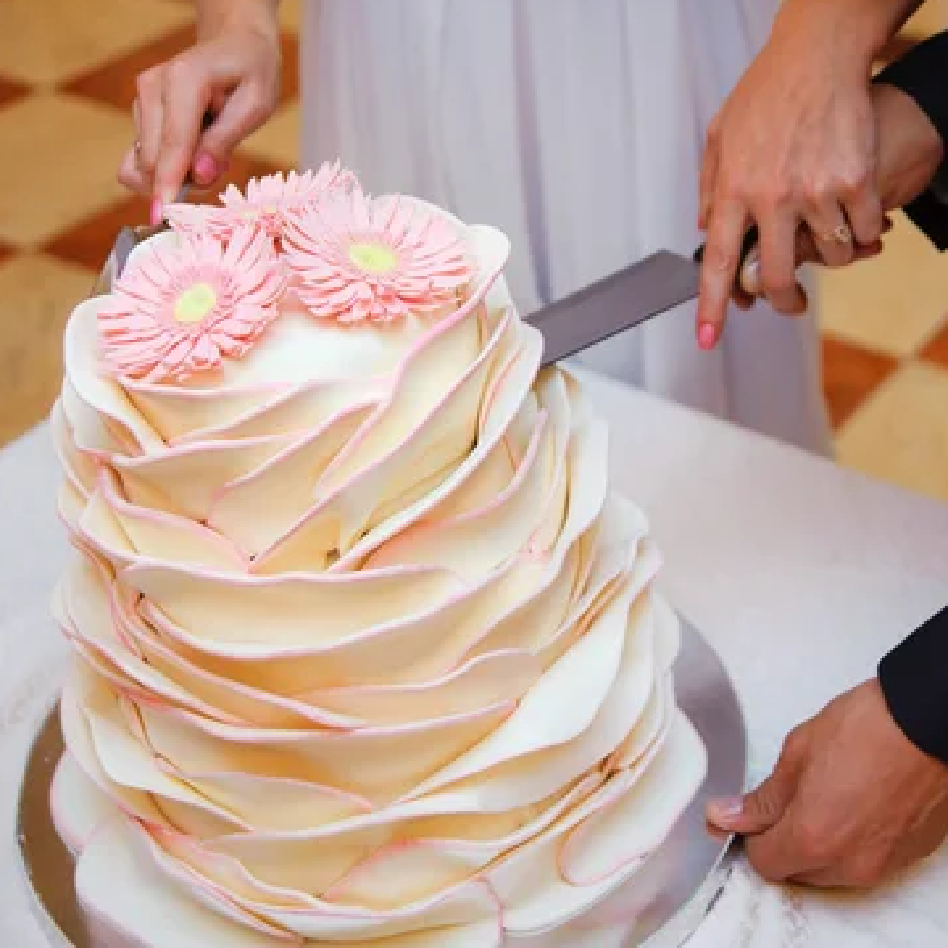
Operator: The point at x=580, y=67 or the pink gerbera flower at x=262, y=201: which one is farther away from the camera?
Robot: point at x=580, y=67
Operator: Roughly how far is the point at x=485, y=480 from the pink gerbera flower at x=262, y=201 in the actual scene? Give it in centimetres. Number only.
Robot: 18
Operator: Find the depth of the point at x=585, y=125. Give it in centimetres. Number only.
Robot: 155
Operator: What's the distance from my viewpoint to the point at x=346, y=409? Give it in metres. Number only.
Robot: 0.97
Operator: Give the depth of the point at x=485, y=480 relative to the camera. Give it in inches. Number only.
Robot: 39
